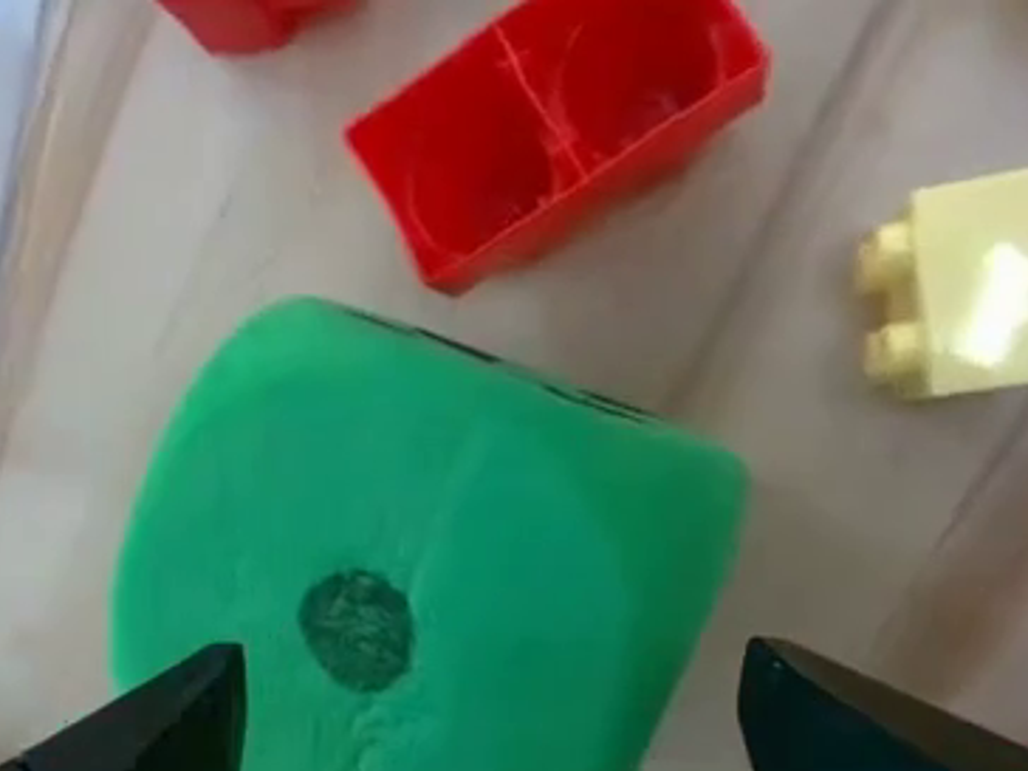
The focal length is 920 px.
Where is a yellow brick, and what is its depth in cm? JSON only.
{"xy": [967, 275], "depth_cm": 13.7}
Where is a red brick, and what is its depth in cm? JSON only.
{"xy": [554, 134], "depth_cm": 15.4}
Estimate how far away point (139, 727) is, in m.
0.080
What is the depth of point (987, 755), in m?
0.074
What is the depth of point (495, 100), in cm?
15.6
